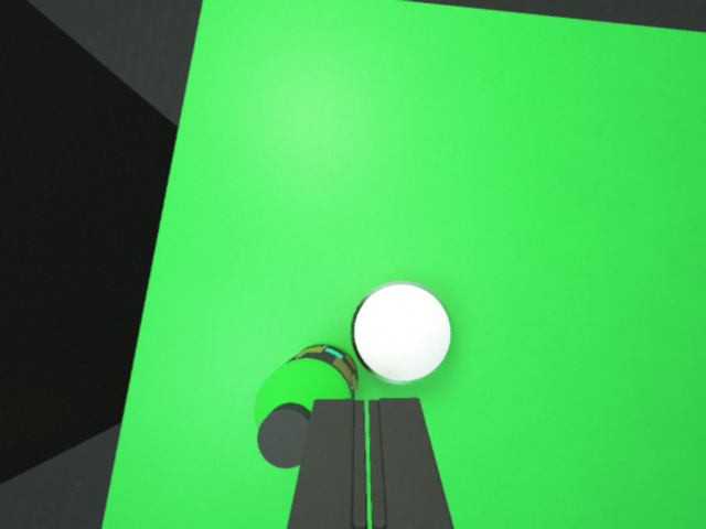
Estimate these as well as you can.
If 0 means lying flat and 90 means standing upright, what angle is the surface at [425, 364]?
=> 0°
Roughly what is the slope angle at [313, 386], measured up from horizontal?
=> 59°
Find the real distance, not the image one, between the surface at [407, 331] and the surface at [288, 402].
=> 130mm
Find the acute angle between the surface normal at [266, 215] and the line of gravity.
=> 0°
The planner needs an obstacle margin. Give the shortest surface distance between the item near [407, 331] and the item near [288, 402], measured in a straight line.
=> 7mm
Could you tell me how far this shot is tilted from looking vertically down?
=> 5°
